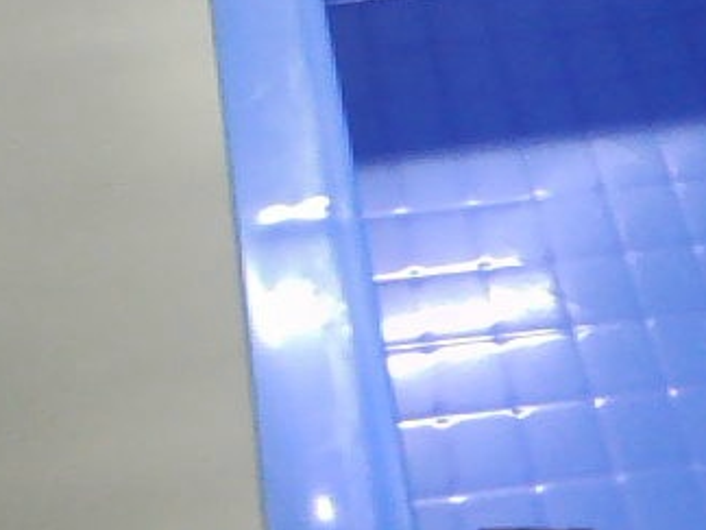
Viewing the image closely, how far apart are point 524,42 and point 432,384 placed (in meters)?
0.112

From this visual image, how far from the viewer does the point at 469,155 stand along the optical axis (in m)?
0.314

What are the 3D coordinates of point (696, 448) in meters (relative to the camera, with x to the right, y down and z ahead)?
(0.084, 0.045, 0.262)

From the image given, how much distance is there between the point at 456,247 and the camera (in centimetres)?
31.0

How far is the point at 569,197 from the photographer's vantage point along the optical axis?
0.302m

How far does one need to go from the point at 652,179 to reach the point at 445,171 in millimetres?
59

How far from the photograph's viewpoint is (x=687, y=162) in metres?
0.298

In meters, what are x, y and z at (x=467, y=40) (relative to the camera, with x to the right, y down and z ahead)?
(0.036, -0.070, 0.339)

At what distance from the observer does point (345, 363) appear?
118 mm

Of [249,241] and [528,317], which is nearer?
[249,241]

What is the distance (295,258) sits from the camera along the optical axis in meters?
0.131

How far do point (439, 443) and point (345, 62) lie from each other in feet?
0.403

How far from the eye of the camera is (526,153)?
0.312m

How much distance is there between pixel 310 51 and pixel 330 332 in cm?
4.0

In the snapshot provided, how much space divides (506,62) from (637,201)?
6.4cm

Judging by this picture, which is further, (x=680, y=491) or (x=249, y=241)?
(x=680, y=491)

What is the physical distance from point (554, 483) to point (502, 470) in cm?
2.8

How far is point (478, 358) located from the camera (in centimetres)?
29.2

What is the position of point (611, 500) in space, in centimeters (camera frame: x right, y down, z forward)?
(6.2, 5.6, 25.6)

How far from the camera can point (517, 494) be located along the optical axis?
0.275m
